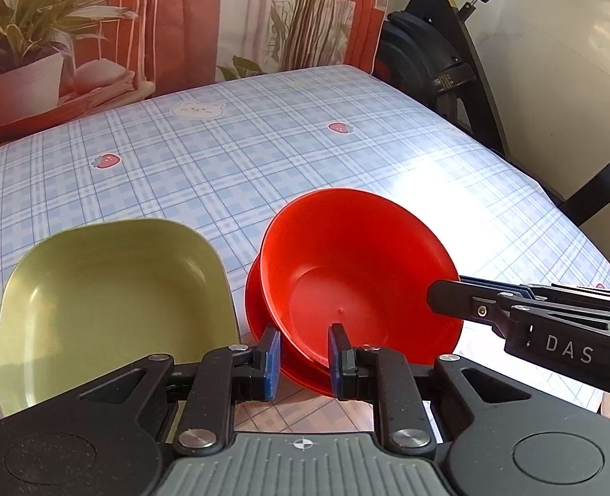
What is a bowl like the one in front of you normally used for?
It is normally used for holding or serving food.
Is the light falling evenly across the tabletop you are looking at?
No, there is a bright, washed-out patch of glare on the right side of the tabletop.
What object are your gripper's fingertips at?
The tilted red bowl
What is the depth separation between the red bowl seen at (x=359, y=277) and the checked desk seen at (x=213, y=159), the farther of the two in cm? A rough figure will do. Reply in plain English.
By about 11 cm.
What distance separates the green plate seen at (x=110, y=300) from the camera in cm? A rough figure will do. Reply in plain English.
20 cm.
